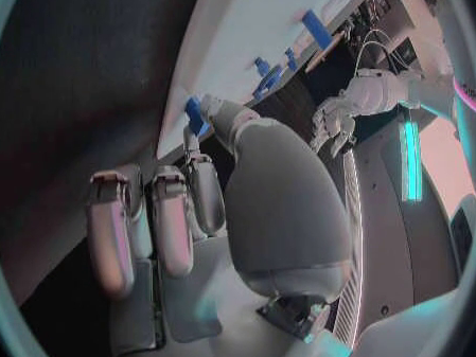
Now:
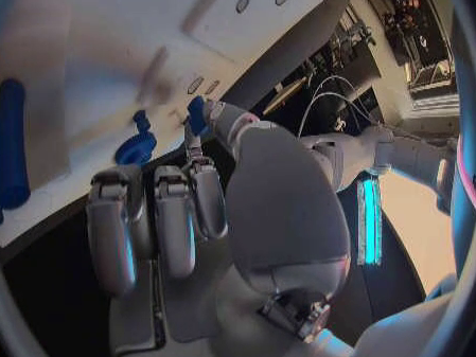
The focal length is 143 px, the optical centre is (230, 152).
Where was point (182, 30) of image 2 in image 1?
[321, 12]
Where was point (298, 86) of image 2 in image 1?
[337, 41]
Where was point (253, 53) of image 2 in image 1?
[330, 20]
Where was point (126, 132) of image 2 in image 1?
[278, 61]
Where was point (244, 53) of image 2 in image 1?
[328, 20]
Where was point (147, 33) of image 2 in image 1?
[317, 12]
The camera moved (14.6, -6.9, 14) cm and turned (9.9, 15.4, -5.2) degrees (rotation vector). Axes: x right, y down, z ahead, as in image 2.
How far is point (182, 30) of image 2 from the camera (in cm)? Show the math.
Match in image 1: (321, 12)
Lens distortion: too large to triangulate
Depth by eye ~ 8.5 cm
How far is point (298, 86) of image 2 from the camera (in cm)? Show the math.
Match in image 1: (337, 41)
Lens distortion: too large to triangulate
Depth by eye ~ 138.9 cm
